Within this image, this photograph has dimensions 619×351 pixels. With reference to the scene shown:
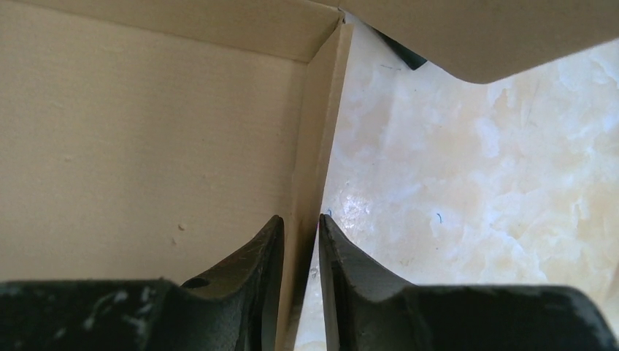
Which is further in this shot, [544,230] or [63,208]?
[544,230]

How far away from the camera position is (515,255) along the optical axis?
19.9cm

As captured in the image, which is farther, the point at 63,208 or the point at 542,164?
the point at 542,164

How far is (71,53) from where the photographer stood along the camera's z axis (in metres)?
0.164

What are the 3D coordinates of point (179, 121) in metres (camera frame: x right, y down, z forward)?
(-0.071, -0.031, 0.172)

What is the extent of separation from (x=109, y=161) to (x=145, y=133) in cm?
2.5

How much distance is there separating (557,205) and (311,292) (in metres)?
0.165

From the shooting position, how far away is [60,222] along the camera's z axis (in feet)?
0.556

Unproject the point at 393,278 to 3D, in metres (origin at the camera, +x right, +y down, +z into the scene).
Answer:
(0.021, 0.025, 0.079)

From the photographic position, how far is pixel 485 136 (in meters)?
0.191

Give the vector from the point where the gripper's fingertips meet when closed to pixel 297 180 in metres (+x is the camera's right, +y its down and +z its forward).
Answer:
(-0.003, -0.019, 0.027)

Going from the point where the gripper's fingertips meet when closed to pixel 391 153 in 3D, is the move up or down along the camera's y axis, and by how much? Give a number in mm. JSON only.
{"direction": "up", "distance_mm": 35}

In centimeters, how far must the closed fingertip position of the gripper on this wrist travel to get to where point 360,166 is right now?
5.7

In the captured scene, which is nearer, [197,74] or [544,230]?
[197,74]

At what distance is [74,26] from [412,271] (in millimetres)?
232

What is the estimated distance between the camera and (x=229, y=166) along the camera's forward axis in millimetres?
176

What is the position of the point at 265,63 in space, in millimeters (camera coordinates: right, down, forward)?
(-24, -62, 173)

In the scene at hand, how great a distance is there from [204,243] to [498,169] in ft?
0.597

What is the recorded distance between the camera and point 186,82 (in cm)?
17.0

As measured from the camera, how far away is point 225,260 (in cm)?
9.2

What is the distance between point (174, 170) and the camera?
6.84 inches

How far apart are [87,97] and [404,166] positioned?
0.180 metres

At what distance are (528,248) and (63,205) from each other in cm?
27.7

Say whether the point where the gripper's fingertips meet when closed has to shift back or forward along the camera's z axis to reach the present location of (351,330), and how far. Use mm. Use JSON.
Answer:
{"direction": "back", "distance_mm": 91}

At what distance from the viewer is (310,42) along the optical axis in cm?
15.2
